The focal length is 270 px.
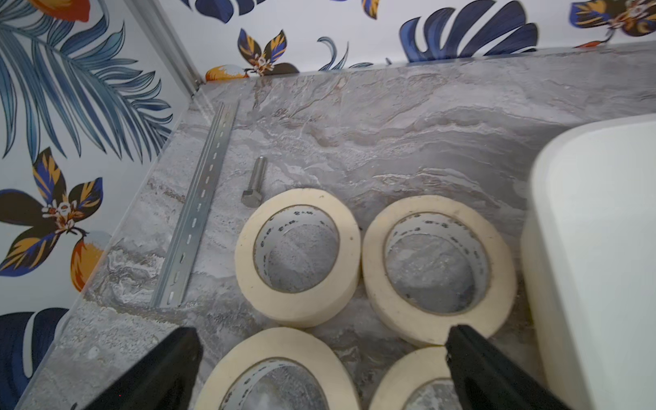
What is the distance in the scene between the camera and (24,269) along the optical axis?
0.286 m

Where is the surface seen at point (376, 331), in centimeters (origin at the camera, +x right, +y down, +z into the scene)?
(4.0, 9.8, 23.4)

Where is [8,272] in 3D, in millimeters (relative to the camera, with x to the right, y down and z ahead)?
(-325, 64, 274)

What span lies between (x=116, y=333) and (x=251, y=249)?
0.157 metres

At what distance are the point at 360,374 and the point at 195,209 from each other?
0.248 meters

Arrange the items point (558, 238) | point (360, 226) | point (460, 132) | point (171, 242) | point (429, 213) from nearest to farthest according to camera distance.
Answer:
point (558, 238), point (429, 213), point (360, 226), point (171, 242), point (460, 132)

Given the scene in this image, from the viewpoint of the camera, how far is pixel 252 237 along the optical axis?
257 millimetres

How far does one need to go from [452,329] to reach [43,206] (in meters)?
0.414

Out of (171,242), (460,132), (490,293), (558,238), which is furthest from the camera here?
(460,132)

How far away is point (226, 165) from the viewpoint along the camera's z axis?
365 mm

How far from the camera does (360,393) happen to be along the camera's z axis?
214 mm

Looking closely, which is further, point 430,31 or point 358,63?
point 358,63

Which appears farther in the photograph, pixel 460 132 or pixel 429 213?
pixel 460 132

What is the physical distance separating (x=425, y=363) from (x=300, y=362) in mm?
85

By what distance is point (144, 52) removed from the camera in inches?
16.05

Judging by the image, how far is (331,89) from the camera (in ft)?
1.374

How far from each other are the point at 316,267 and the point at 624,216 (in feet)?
0.909

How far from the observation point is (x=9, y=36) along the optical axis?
0.263m

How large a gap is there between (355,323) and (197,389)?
14.2cm

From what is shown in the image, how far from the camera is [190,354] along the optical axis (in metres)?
0.089

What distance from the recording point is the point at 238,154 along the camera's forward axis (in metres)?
0.372

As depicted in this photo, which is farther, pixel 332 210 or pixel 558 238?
pixel 332 210

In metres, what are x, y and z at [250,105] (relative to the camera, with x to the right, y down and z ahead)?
(-0.125, -0.151, 0.430)
